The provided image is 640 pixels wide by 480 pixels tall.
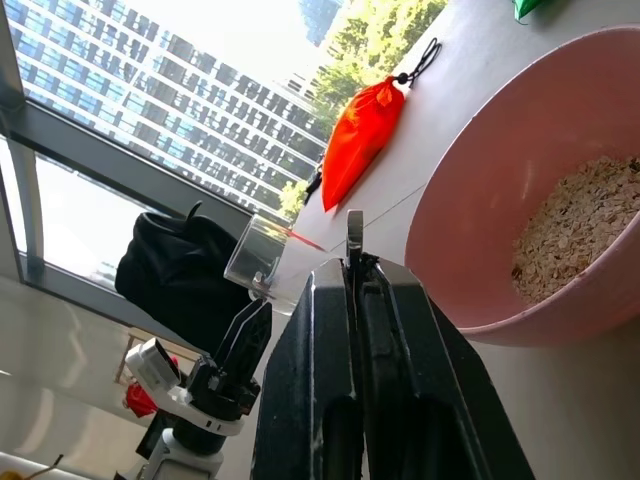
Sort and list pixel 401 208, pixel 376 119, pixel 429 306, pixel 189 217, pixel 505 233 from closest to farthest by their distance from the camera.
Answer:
1. pixel 429 306
2. pixel 505 233
3. pixel 401 208
4. pixel 376 119
5. pixel 189 217

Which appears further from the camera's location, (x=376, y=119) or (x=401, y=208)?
(x=376, y=119)

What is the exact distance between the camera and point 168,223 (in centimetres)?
104.3

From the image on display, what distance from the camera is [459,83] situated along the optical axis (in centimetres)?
41.2

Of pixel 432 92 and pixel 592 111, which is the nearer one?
pixel 592 111

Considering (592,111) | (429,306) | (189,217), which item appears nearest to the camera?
(429,306)

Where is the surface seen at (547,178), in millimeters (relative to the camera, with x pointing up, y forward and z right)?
(31, 195, 115)

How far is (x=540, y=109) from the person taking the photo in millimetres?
186

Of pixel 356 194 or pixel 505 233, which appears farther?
pixel 356 194

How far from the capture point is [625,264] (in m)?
0.106

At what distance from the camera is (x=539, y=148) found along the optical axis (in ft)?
0.629

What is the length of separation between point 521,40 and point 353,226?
0.335m

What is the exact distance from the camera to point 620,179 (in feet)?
0.545

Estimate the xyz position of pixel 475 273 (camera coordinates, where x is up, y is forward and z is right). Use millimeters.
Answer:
(-17, 209, 84)

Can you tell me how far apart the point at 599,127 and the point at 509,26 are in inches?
10.09

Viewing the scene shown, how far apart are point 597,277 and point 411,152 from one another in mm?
357

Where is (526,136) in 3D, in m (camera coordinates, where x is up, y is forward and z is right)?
(0.051, 0.193, 0.103)

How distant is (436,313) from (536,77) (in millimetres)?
162

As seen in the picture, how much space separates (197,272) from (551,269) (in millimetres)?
923

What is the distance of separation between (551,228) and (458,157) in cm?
5.7

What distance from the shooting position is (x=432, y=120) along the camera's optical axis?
0.432 metres

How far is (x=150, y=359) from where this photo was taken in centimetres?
32.5

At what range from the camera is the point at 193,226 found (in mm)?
1025
